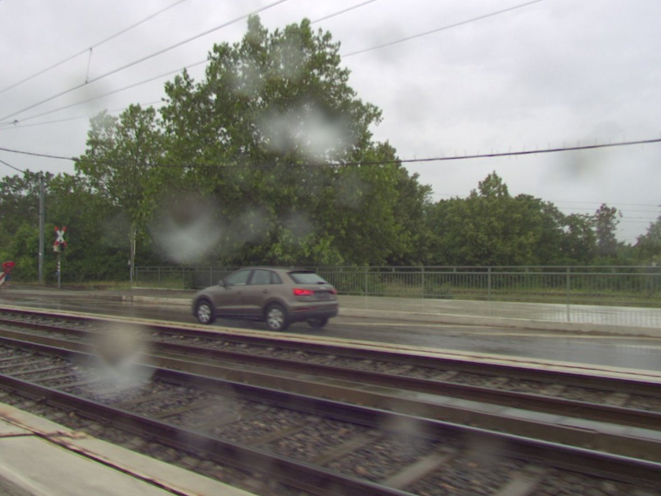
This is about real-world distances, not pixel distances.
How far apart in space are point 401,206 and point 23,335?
38.1 meters

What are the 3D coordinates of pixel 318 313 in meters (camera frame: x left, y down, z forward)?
(0.29, 1.44, 12.77)

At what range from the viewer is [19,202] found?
73.7 m

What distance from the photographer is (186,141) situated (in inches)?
1078

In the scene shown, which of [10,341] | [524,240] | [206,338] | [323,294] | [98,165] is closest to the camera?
[10,341]

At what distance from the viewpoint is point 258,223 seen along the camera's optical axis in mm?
25996

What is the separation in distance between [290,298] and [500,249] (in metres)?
36.1

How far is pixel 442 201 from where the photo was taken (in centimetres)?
7390

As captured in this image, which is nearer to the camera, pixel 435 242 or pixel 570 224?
pixel 435 242

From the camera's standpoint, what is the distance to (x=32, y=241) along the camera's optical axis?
44773mm

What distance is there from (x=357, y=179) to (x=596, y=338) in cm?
1509

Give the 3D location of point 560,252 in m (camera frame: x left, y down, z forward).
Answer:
(-32.50, 0.68, 83.24)

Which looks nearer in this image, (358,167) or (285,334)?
(285,334)

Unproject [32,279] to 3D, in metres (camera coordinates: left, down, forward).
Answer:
(24.29, 2.48, 43.87)

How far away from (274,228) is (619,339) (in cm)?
1545

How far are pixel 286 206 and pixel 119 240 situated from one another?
26760 mm

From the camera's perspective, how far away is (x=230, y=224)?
26731 mm

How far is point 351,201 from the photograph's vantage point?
30.2 m

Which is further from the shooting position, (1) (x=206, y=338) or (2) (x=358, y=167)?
(2) (x=358, y=167)

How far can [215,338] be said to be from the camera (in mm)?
10789

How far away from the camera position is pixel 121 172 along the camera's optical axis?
146 feet

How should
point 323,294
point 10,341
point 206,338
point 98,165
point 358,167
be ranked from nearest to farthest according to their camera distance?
point 10,341, point 206,338, point 323,294, point 358,167, point 98,165

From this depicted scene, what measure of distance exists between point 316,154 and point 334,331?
1513cm
